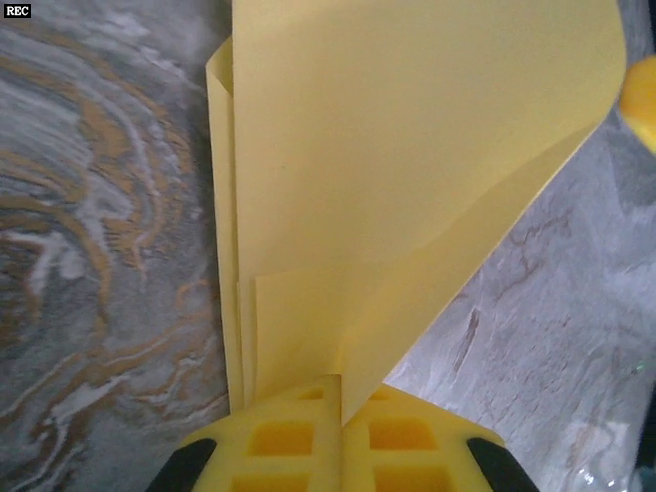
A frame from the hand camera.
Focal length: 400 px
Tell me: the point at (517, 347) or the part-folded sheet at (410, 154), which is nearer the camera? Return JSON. {"result": "part-folded sheet at (410, 154)"}
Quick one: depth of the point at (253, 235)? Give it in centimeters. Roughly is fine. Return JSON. {"result_cm": 8}
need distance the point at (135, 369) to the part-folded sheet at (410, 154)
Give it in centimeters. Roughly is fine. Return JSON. {"result_cm": 7}
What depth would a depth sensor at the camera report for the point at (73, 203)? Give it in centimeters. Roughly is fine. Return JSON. {"result_cm": 6}
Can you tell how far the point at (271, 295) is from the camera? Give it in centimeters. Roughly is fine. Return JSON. {"result_cm": 8}
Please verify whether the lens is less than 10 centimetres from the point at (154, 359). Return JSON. {"result": true}
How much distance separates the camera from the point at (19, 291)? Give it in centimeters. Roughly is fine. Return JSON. {"result_cm": 6}
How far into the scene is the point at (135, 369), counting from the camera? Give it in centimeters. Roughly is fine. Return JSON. {"result_cm": 7}
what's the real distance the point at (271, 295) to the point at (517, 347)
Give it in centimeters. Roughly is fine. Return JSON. {"result_cm": 12}
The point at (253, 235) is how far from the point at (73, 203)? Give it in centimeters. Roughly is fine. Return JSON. {"result_cm": 3}
